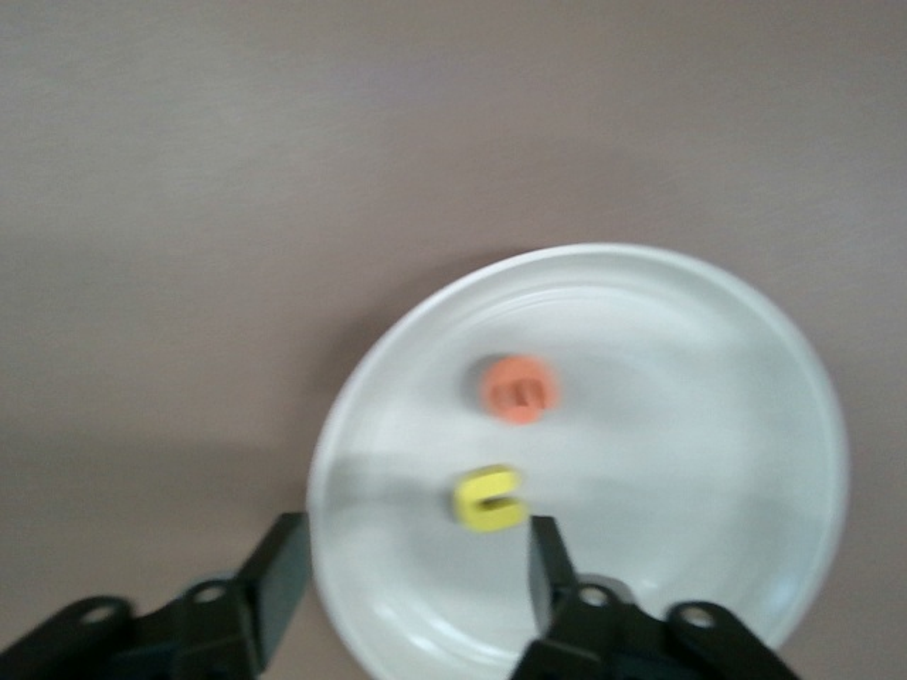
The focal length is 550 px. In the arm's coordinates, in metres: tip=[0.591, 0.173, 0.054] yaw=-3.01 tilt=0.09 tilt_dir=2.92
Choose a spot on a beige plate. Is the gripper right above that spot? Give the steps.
Beige plate: at (696, 425)
Going straight down, the gripper lands at: (417, 477)
Gap right in the image ~ 0.112 m
Gap up in the image ~ 0.016 m
Image right, in the arm's axes = (cos(yaw), sin(yaw)) = (cos(-3.01), sin(-3.01)) = (-0.991, -0.131)
Image up, in the arm's axes = (-sin(yaw), cos(yaw)) = (0.131, -0.991)
Move = gap right * image right + gap up * image up = 0.112 * (-0.991, -0.131) + 0.016 * (0.131, -0.991) = (-0.109, -0.031) m
Target = tip + move = (0.591, 0.173) + (-0.109, -0.031) = (0.482, 0.142) m
Length of the move = sqrt((-0.109)**2 + (-0.031)**2) = 0.113 m
Lined up (within 0.02 m)? 0.113 >= 0.02, so no
